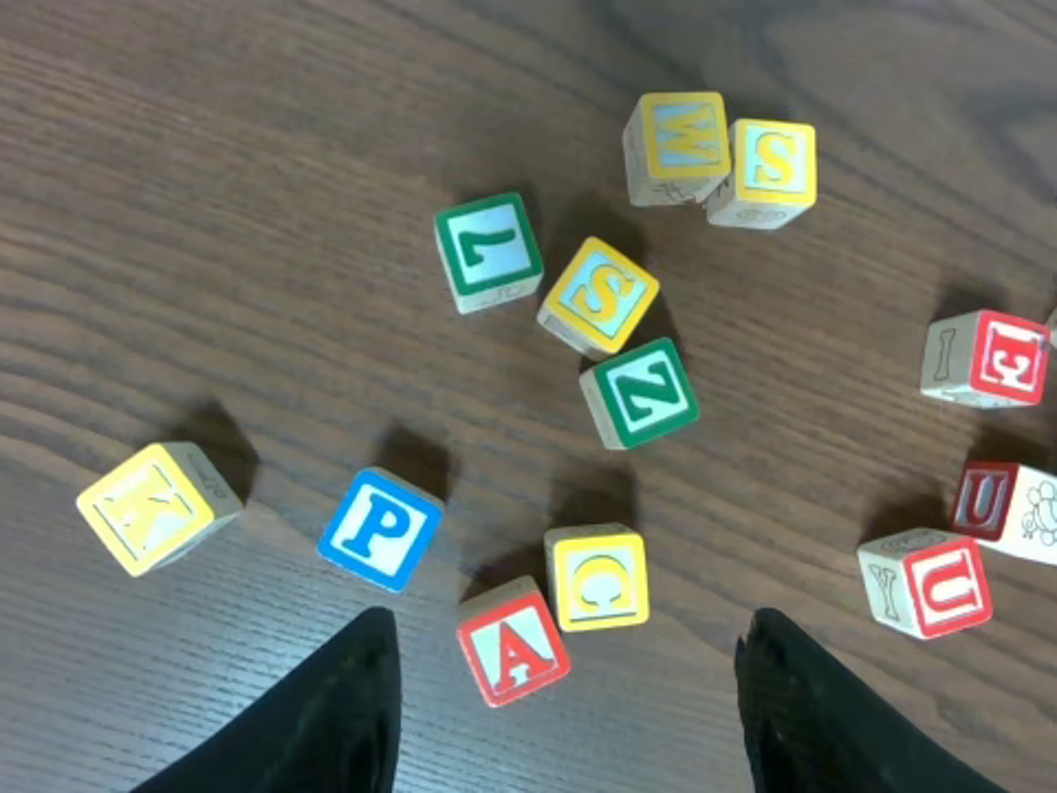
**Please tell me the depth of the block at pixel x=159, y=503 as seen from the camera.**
Approximately 22 centimeters

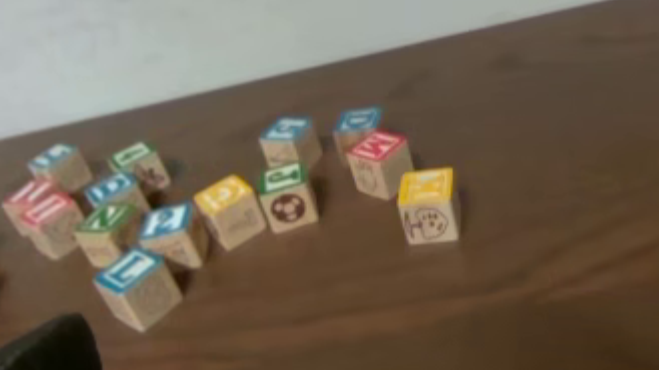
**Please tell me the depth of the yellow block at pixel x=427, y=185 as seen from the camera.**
Approximately 37 centimeters

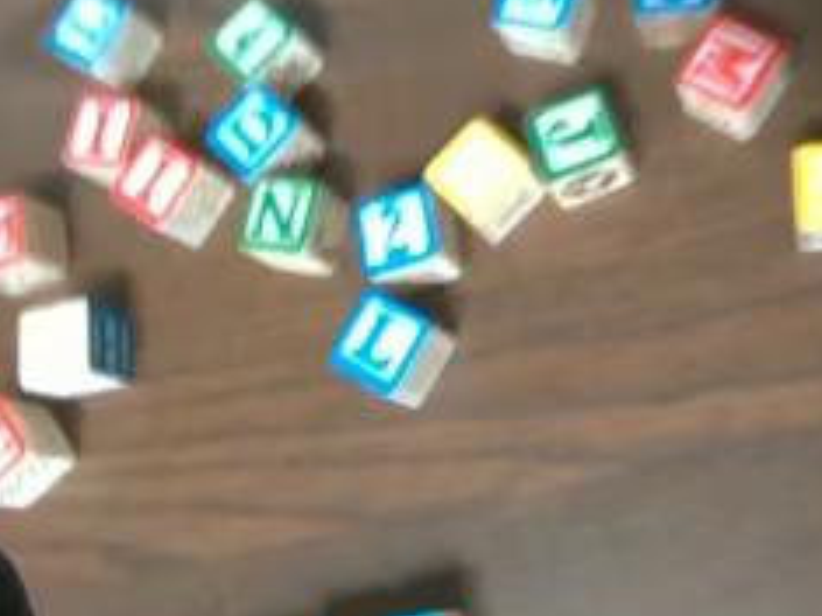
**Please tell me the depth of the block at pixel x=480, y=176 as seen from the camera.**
Approximately 42 centimeters

